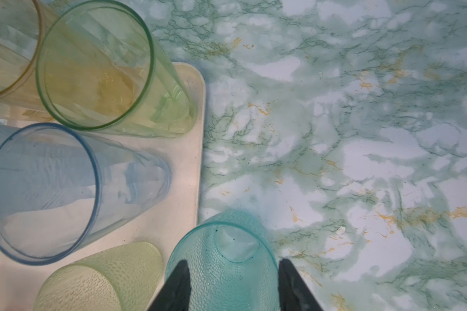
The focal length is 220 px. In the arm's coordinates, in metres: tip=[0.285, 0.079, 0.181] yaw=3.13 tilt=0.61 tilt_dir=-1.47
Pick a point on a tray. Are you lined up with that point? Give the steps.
Tray: pixel (12, 281)
Going straight down, the gripper lands at: (240, 214)
Error right in the image ~ -0.291 m
Error up in the image ~ -0.083 m
Image right, in the arm's axes = (cos(yaw), sin(yaw)) = (cos(3.13), sin(3.13)) = (-1.000, 0.012)
Image up, in the arm's axes = (-sin(yaw), cos(yaw)) = (-0.012, -1.000)
Move = error right * image right + error up * image up = -0.291 * (-1.000, 0.012) + (-0.083) * (-0.012, -1.000) = (0.292, 0.080) m
Target = tip + move = (0.285, 0.079) + (0.292, 0.080) = (0.577, 0.159) m
Distance to move = sqrt(0.292**2 + 0.080**2) = 0.303 m
Lined up (within 0.02 m)? 0.303 >= 0.02, so no
